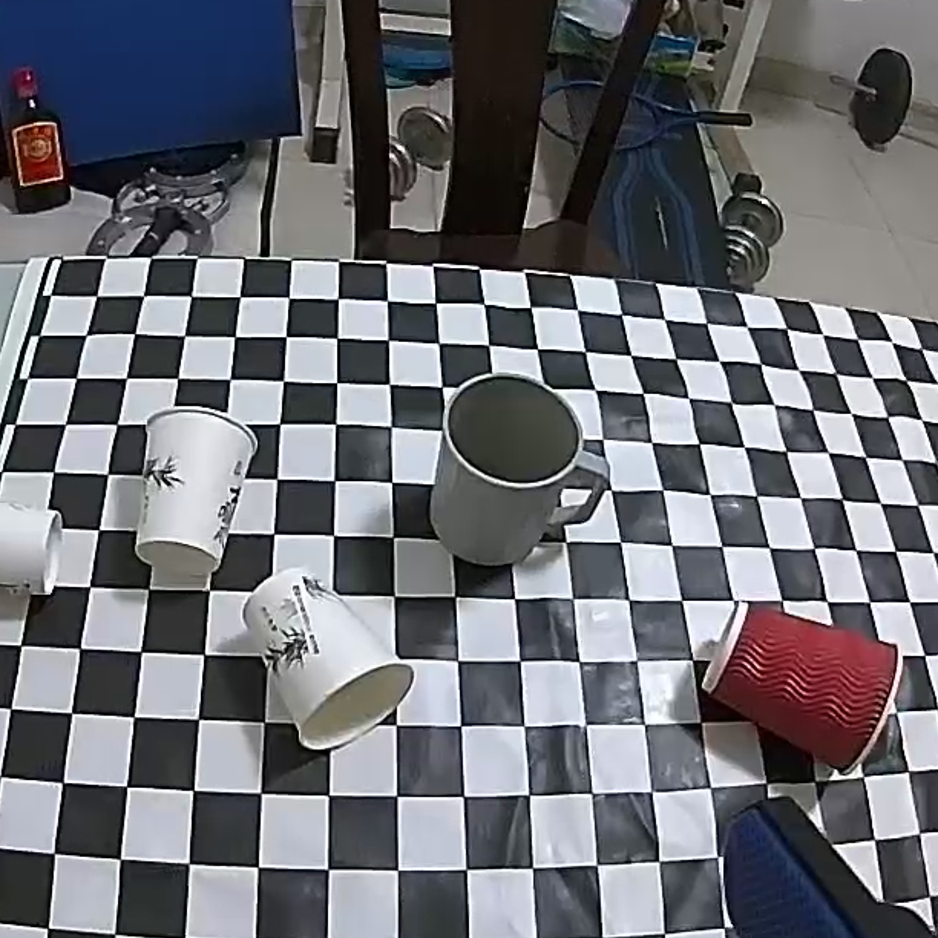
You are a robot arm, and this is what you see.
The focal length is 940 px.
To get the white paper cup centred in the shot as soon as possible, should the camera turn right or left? left
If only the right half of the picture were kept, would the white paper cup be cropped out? yes
